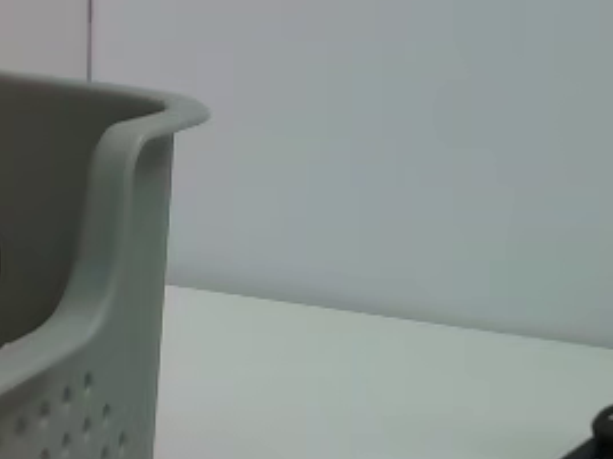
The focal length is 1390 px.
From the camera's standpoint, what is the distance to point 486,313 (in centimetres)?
87.8

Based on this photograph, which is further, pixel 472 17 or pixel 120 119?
pixel 472 17

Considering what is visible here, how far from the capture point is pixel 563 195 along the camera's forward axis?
85.0 centimetres

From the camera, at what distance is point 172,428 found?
26.26 inches

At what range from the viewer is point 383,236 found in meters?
0.89

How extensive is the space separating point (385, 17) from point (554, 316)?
8.40 inches

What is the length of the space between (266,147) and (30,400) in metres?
0.64

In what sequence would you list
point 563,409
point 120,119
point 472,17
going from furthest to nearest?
point 472,17 > point 563,409 > point 120,119

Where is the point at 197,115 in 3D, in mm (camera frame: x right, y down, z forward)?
(-25, -26, 324)

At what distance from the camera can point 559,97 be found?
83.9cm

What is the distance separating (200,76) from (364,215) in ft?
0.45

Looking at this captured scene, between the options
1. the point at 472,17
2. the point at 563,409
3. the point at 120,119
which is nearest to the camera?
the point at 120,119

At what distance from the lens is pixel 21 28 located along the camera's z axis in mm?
924

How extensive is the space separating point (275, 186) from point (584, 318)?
216 millimetres

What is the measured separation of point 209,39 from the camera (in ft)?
2.95

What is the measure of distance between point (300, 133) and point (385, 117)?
5.7 cm

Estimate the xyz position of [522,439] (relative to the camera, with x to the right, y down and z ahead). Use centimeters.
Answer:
(10.5, 10.3, 67.2)

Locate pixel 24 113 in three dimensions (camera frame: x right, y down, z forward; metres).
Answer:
(-0.071, -0.029, 0.366)

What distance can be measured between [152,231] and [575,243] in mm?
574

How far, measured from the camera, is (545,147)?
84.7 cm

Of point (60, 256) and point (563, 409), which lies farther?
point (563, 409)

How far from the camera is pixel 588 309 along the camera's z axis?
857mm
